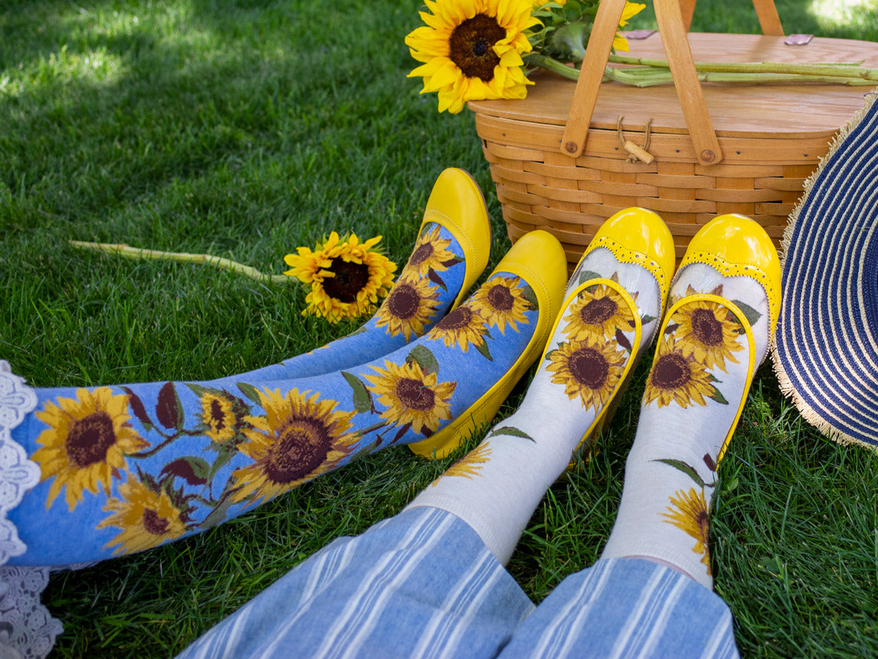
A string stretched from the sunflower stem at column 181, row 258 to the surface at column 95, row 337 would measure 0.145 m.
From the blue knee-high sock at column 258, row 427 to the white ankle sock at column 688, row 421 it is 0.301 m.
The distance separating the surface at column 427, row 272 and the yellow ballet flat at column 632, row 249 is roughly 0.186 m.
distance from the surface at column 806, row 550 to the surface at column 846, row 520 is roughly 0.039 m
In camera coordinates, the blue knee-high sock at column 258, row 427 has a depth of 0.621 m.
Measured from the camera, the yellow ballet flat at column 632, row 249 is 0.773 m away.
